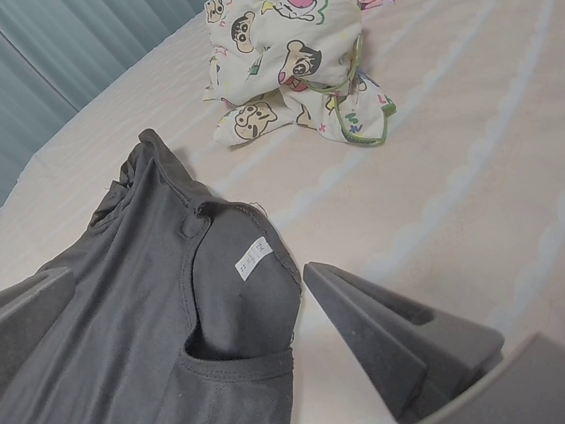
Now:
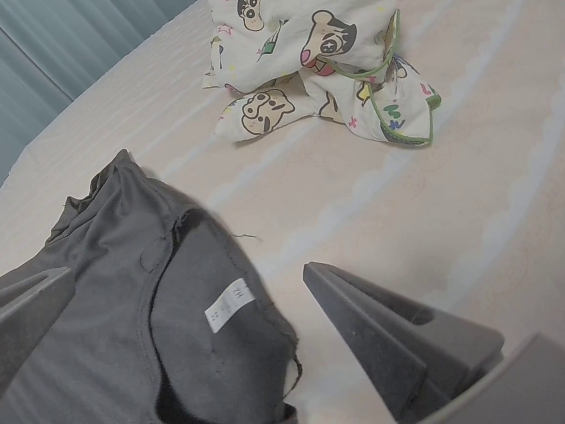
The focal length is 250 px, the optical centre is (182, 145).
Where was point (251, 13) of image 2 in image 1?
[242, 38]
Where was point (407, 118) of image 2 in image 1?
[364, 123]
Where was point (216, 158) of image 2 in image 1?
[214, 159]
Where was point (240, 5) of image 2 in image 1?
[233, 30]
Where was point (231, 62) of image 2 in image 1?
[226, 79]
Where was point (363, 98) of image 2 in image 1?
[329, 108]
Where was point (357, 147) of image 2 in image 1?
[325, 147]
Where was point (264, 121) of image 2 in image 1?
[252, 128]
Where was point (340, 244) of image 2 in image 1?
[308, 220]
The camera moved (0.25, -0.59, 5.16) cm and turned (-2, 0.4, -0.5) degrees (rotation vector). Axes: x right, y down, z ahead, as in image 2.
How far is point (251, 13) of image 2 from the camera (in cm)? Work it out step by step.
Same point in image 1: (242, 38)
Lens distortion: too large to triangulate
Depth: about 24.7 cm
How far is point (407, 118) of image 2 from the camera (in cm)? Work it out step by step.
Same point in image 1: (364, 123)
Lens distortion: too large to triangulate
Depth: about 13.0 cm
